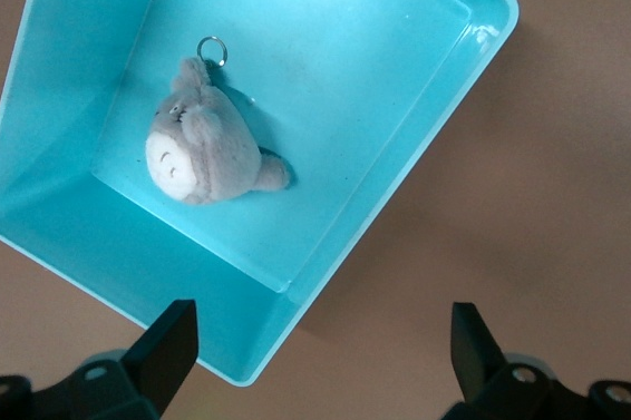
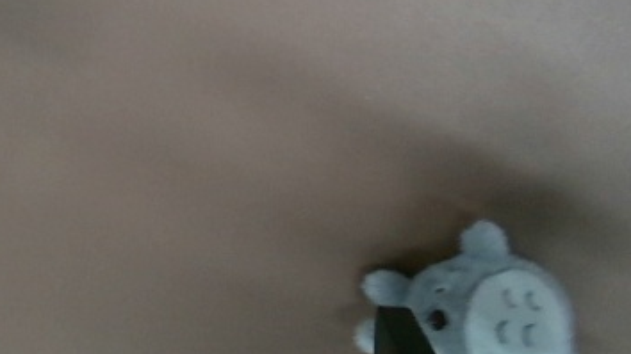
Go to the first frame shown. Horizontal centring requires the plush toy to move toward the right.
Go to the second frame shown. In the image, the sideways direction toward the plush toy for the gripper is right.
